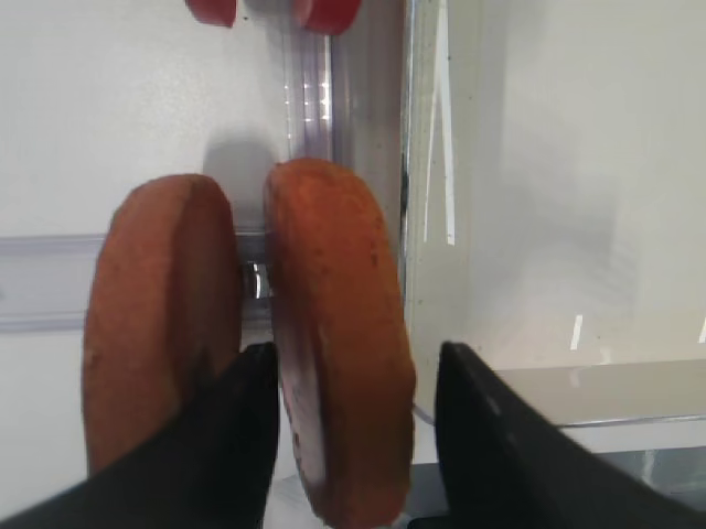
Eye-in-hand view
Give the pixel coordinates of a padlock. no padlock in view
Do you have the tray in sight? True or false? true
